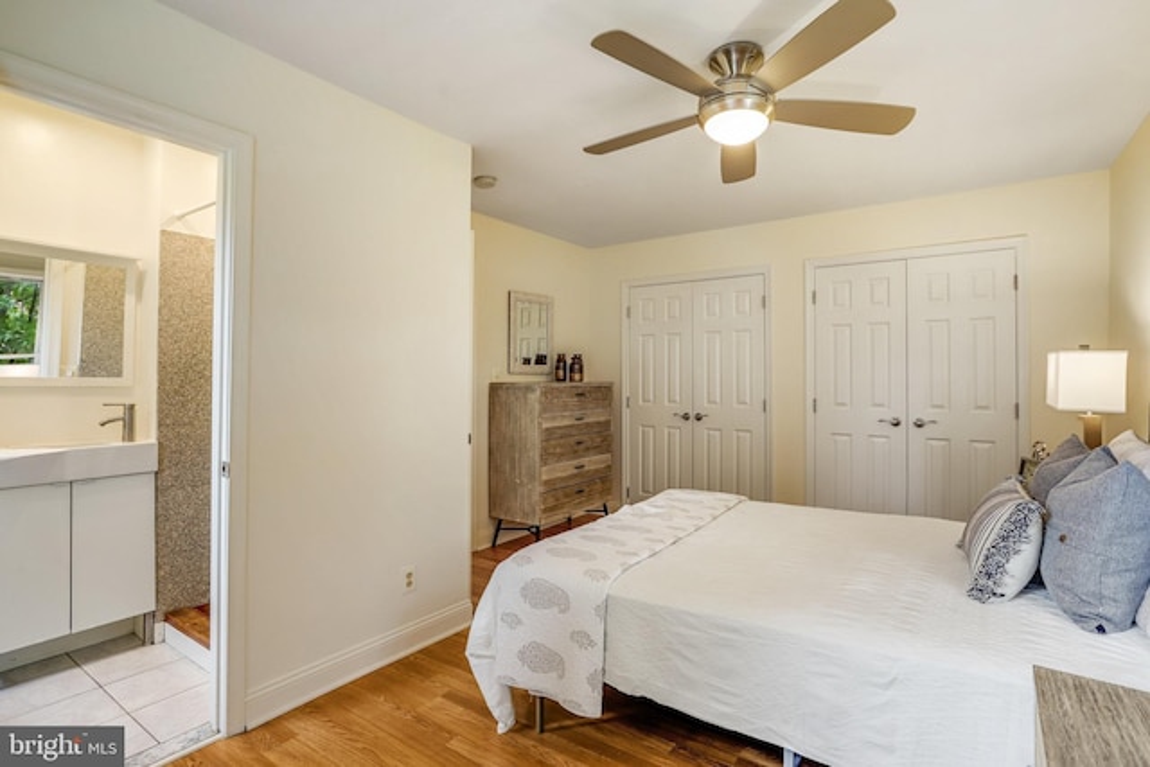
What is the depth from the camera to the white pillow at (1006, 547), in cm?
164.3
